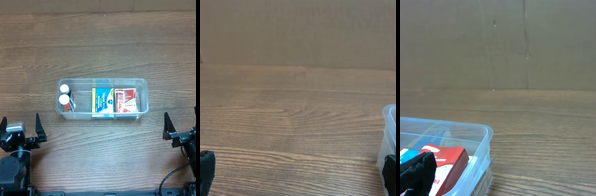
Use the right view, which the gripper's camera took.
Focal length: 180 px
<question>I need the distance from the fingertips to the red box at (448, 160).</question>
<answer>18.8 cm.</answer>
